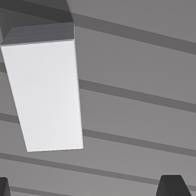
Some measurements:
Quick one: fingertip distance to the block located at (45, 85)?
3 in
